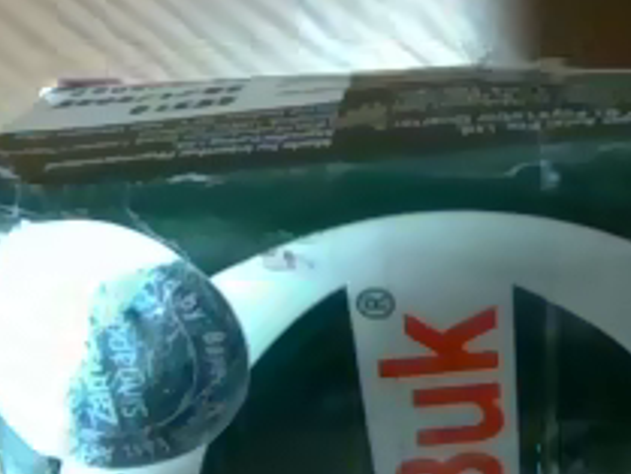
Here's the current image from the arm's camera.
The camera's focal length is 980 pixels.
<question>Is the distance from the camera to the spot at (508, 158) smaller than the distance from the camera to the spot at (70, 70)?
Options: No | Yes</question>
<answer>Yes</answer>
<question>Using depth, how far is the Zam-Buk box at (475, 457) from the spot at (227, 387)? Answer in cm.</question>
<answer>1.6 centimeters.</answer>
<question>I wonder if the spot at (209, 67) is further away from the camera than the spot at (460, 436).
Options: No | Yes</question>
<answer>Yes</answer>
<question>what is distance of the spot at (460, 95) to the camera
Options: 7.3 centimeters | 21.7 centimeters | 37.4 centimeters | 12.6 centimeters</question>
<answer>7.3 centimeters</answer>
